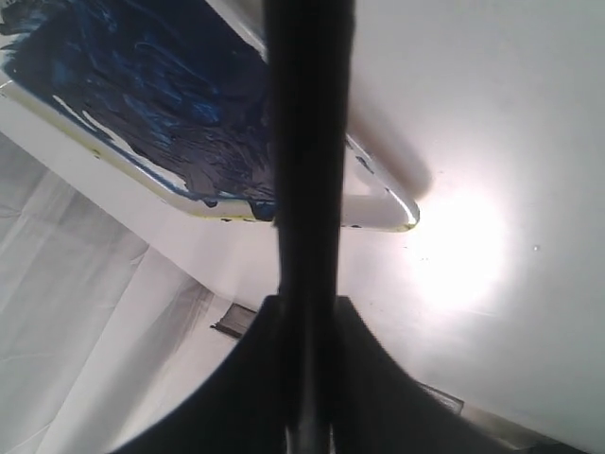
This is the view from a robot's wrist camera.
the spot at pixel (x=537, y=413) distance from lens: 55 cm.
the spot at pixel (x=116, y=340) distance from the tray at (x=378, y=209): 77 cm.
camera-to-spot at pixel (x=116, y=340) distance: 87 cm.
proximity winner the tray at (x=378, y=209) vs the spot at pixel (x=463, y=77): The spot at pixel (x=463, y=77).
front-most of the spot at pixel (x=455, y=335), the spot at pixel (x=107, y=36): The spot at pixel (x=107, y=36).
